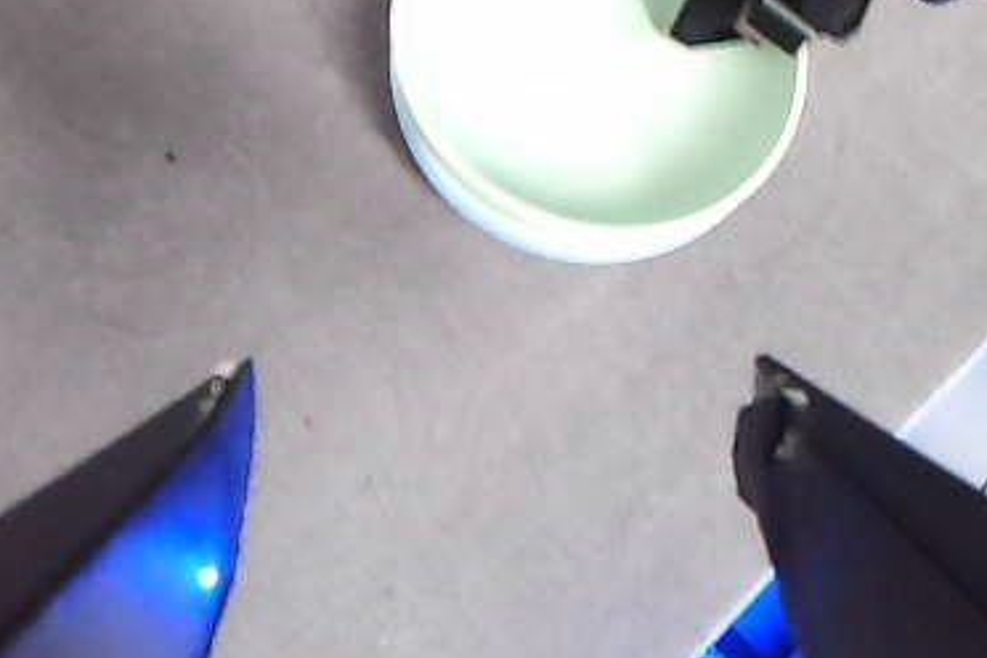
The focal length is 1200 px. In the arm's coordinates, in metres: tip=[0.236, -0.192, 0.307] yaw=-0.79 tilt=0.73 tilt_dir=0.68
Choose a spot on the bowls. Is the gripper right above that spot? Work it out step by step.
Bowls: pixel (550, 65)
Where the gripper would land: (433, 553)
Error right in the image: about 0.040 m
Error up in the image: about 0.168 m
Image right, in the arm's axes = (cos(yaw), sin(yaw)) = (cos(-0.79), sin(-0.79)) = (0.704, -0.710)
Image up, in the arm's axes = (-sin(yaw), cos(yaw)) = (0.710, 0.704)
Move = error right * image right + error up * image up = 0.040 * (0.704, -0.710) + 0.168 * (0.710, 0.704) = (0.147, 0.090) m
Goal = tip + move = (0.236, -0.192) + (0.147, 0.090) = (0.383, -0.102) m
Distance to move = sqrt(0.147^2 + 0.090^2) = 0.172 m
Lined up (within 0.02 m)? 0.172 >= 0.02, so no
